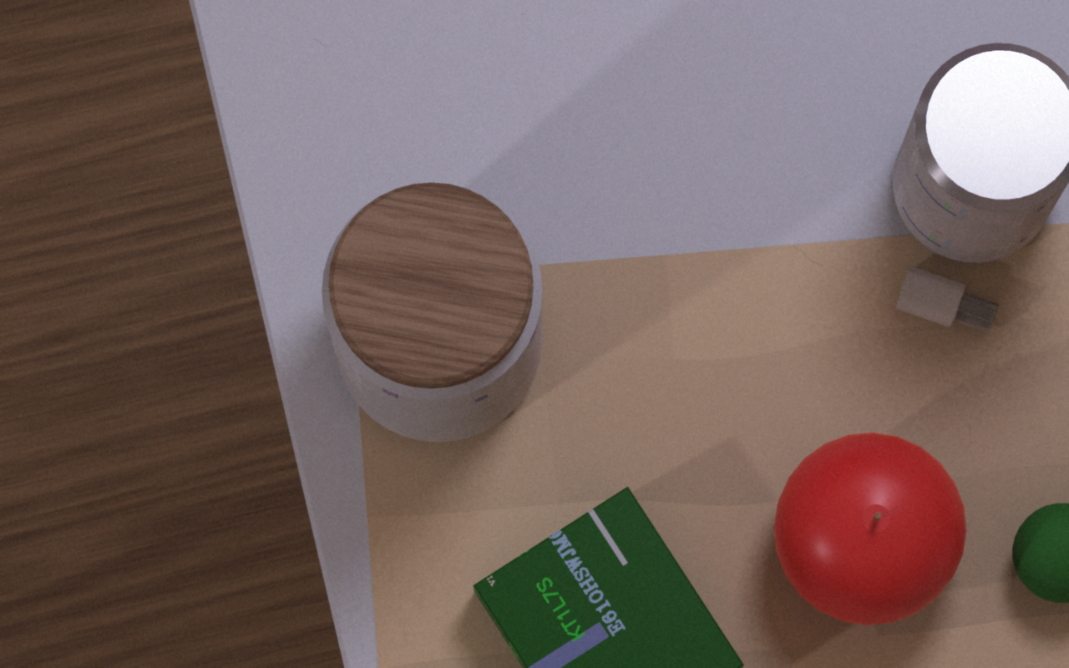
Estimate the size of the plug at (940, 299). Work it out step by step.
Actual size ~ 3.9 cm
Opposite edges: (902, 286), (994, 318)
Size in the image = sqrt((994 - 902)**2 + (318 - 286)**2) = 97 px
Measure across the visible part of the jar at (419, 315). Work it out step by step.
Actual size ~ 8.2 cm
Opposite edges: (332, 339), (541, 283)
Size in the image = sqrt((541 - 332)**2 + (339 - 283)**2) = 216 px
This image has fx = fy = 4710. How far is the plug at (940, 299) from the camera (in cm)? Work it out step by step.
Distance from the camera = focal length * actual size / size in the image = 4710 * 3.9 / 97 = 189.4 cm
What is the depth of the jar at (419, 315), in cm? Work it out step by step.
Distance from the camera = focal length * actual size / size in the image = 4710 * 8.2 / 216 = 178.8 cm
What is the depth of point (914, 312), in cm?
190.4
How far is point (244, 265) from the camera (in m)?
2.697
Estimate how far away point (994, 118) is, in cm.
180.1
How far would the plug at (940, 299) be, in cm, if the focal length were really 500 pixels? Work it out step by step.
Distance from the camera = focal length * actual size / size in the image = 500 * 3.9 / 97 = 20.1 cm
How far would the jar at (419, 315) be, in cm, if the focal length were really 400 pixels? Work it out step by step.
Distance from the camera = focal length * actual size / size in the image = 400 * 8.2 / 216 = 15.2 cm
